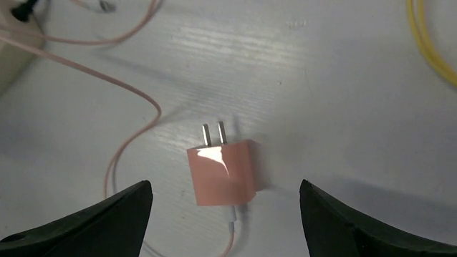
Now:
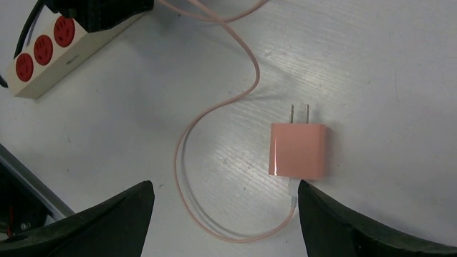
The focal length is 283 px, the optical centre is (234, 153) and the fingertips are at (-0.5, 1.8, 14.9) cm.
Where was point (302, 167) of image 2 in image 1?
[230, 192]
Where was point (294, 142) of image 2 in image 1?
[213, 167]
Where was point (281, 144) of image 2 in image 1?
[203, 172]
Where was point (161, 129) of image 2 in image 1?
[83, 170]
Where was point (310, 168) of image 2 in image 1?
[238, 192]
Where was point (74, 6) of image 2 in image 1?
out of view
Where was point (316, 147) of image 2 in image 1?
[241, 168]
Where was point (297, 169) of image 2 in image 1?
[225, 195]
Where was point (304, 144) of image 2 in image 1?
[224, 169]
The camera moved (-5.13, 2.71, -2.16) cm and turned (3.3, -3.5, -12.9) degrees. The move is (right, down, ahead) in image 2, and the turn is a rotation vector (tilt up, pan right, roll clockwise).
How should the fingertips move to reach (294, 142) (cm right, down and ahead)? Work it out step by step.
Same point in image 1: (213, 167)
Lens distortion: small
Without the rotation = (213, 167) rotated by (-3.3, 3.5, 12.9) degrees = (226, 180)
Shift in x = 226 - 294 = -68 px
Pixels from centre = 226 - 234 = -8 px
Depth = (focal length × move right - pixels from centre × move ahead) / shift = (283 × (-5.13) - (-8) × (-2.16)) / (-68) = (-1451.79 - 17.28) / (-68) = -1469.07 / (-68) = 21.6 cm
Right of the camera = (x - centre x) × depth / focal length = (294 - 234) × 21.6 / 283 = 4.6 cm
Down from the camera = (y - centre y) × depth / focal length = (142 - 153) × 21.6 / 283 = -0.8 cm
Offset = (right, down, depth) - fingertips = (4.6, -0.8, 21.6) - (-0.5, 1.8, 14.9) = (5.1, -2.6, 6.7) cm
Between the fingers? no
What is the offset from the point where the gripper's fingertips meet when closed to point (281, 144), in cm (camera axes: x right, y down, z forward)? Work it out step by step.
Same point in image 1: (203, 172)
Lens distortion: small
Without the rotation = (203, 172) rotated by (-3.3, 3.5, 12.9) degrees = (215, 183)
Shift in x = 215 - 281 = -66 px
Pixels from centre = 215 - 234 = -19 px
Depth = (focal length × move right - pixels from centre × move ahead) / shift = (283 × (-5.13) - (-19) × (-2.16)) / (-66) = (-1451.79 - 41.04) / (-66) = -1492.83 / (-66) = 22.6 cm
Right of the camera = (x - centre x) × depth / focal length = (281 - 234) × 22.6 / 283 = 3.8 cm
Down from the camera = (y - centre y) × depth / focal length = (144 - 153) × 22.6 / 283 = -0.7 cm
Offset = (right, down, depth) - fingertips = (3.8, -0.7, 22.6) - (-0.5, 1.8, 14.9) = (4.3, -2.5, 7.7) cm
Between the fingers? no
